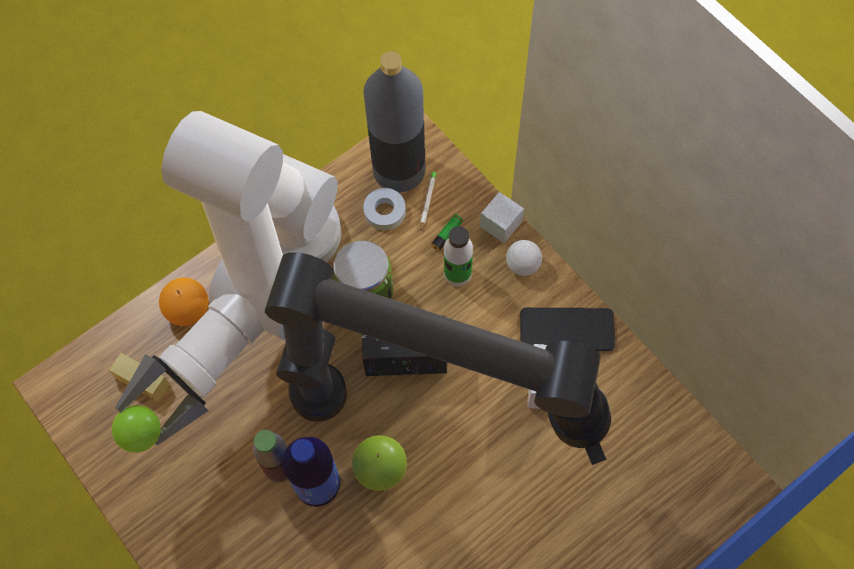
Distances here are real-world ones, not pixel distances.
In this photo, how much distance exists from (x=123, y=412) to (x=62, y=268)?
1.316 m

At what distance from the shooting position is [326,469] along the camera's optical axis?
1.513 meters

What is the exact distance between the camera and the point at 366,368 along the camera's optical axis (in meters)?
1.676

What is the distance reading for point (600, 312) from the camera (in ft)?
5.702

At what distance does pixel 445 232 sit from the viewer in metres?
1.786

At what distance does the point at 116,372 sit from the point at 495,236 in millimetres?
626

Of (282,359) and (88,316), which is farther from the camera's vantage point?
(88,316)

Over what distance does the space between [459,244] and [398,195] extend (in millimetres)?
213

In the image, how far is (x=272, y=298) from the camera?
129.0cm

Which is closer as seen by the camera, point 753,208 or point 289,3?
point 753,208

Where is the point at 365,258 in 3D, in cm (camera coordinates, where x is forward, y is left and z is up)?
(167.4, 9.3, 3.9)

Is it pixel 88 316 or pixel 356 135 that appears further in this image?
pixel 356 135

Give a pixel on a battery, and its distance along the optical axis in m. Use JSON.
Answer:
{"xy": [444, 232], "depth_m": 1.786}

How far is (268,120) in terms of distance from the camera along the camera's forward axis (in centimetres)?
285.8

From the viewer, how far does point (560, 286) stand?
1.765 meters

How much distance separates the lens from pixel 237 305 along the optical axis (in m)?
1.536

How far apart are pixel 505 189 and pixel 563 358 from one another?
151.9 centimetres

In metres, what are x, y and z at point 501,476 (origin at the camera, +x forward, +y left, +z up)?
(1.645, -0.110, -0.283)
